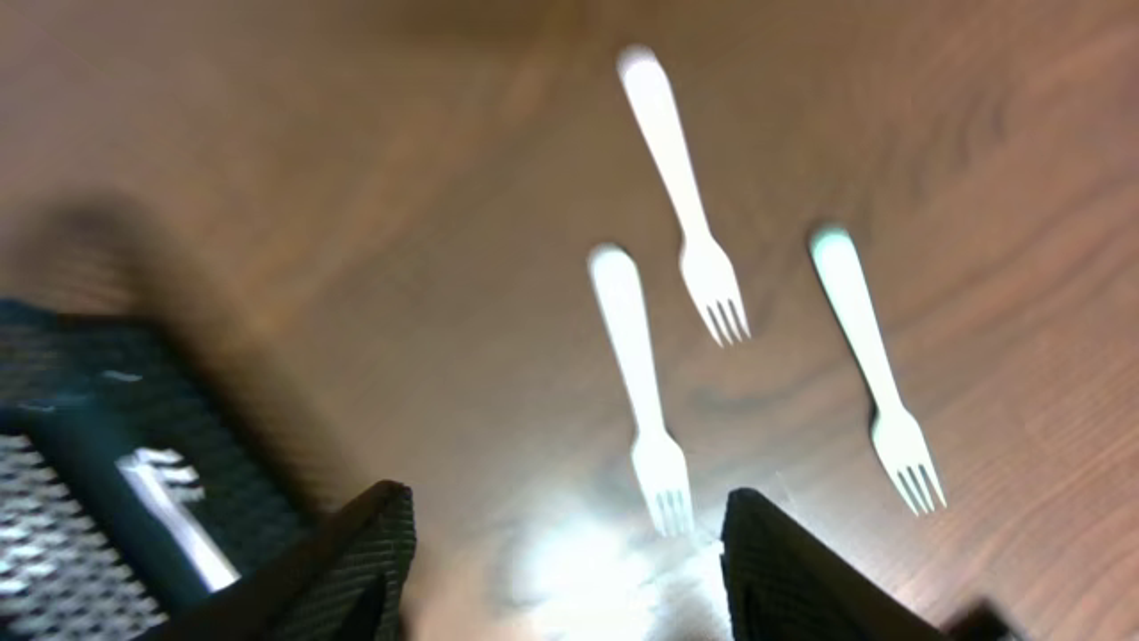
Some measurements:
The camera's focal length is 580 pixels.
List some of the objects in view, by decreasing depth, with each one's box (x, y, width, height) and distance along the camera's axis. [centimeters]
- white plastic utensil: [116, 449, 124, 144]; 34.0 cm
- white plastic fork: [589, 244, 103, 292]; 33.2 cm
- white plastic fork: [618, 46, 131, 299]; 32.0 cm
- white plastic fork: [810, 226, 137, 289]; 31.9 cm

